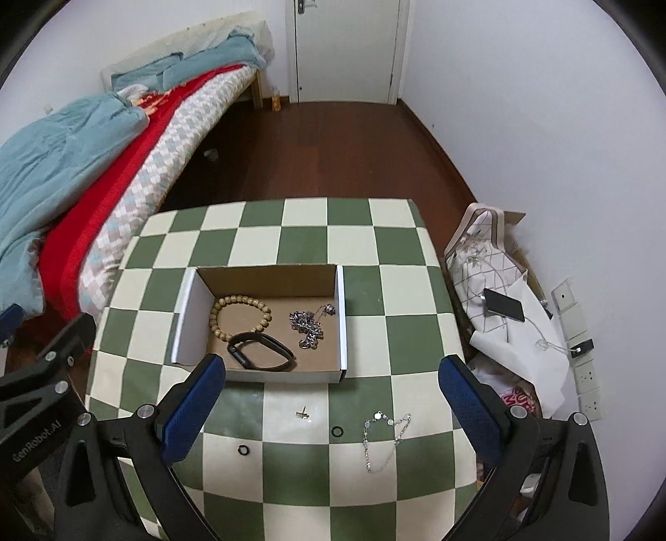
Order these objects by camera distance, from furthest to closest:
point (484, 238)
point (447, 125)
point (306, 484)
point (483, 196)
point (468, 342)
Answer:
point (447, 125), point (483, 196), point (468, 342), point (484, 238), point (306, 484)

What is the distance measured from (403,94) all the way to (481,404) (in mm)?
2365

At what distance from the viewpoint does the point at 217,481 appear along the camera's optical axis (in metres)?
0.21

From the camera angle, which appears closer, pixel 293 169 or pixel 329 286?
pixel 329 286

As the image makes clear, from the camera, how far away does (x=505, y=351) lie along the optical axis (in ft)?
1.66

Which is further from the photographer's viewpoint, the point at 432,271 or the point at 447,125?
the point at 447,125

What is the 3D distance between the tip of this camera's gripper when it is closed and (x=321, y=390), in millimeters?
174

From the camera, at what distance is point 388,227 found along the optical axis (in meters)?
0.41

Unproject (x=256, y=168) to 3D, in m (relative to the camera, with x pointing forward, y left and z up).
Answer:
(1.221, 0.397, 0.602)

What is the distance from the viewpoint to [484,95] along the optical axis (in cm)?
75.2

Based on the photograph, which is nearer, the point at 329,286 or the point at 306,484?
the point at 306,484

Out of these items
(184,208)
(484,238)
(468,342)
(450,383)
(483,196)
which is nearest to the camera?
(450,383)

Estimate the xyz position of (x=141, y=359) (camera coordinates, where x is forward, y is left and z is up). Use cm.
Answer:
(28.1, 27.2, -11.0)

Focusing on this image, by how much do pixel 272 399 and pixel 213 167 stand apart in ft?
4.55

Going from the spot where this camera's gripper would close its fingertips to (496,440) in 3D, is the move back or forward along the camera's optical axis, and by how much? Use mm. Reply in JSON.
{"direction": "back", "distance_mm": 73}

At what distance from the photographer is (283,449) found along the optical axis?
24.0cm

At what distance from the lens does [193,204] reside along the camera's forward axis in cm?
107.5

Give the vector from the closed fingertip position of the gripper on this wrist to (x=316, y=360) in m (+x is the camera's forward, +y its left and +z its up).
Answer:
(0.167, 0.019, -0.056)

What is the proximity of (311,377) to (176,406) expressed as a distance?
7.66 inches

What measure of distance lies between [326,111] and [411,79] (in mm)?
737

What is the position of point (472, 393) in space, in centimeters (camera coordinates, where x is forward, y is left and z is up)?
(7.5, -5.0, -3.9)

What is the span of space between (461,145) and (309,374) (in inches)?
53.21

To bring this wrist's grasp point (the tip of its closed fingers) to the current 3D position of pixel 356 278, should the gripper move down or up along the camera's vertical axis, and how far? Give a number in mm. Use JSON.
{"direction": "up", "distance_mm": 42}

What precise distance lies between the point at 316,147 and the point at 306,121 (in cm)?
42.9

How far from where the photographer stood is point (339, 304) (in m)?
0.26

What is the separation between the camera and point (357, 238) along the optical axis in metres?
0.40

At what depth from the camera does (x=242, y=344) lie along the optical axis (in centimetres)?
30.2
